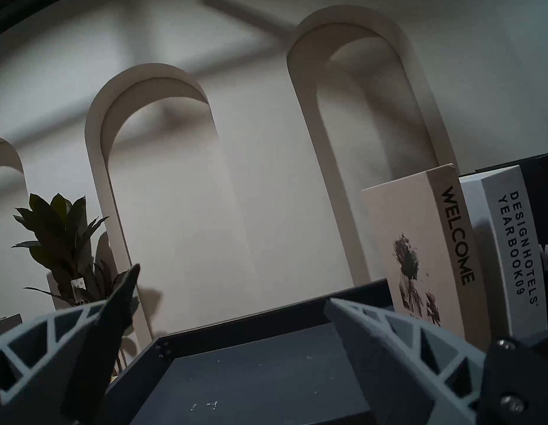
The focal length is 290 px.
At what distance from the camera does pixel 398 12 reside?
169.9cm

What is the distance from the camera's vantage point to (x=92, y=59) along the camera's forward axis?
1600 mm

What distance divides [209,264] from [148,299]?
0.475 meters

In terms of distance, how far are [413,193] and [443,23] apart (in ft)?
6.869

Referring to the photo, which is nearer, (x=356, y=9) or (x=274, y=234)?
(x=274, y=234)

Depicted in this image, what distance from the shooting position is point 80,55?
1599 mm

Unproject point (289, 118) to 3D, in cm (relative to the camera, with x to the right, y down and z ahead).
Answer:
(9.5, -52.4, 163.5)

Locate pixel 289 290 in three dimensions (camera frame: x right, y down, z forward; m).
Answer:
(0.094, 0.430, 1.585)

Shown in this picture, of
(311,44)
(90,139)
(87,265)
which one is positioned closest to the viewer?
(87,265)

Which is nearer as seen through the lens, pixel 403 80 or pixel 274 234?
pixel 274 234

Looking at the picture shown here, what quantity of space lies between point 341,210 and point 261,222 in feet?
1.748

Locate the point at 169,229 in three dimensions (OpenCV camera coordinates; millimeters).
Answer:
(-660, 109, 1769)

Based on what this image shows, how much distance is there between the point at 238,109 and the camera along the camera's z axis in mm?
1626

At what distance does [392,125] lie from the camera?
1.856 meters

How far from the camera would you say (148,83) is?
1.803 metres

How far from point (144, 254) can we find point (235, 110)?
1.062 meters

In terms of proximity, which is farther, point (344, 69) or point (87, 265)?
point (344, 69)

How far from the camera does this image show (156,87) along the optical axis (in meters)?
1.804

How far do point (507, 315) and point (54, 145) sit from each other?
6.956 feet

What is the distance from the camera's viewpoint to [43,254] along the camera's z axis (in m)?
1.278

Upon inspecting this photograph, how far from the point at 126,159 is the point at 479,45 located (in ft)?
7.954

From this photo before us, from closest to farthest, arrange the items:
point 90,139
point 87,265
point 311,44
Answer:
1. point 87,265
2. point 90,139
3. point 311,44

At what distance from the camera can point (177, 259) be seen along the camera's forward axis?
1763 mm
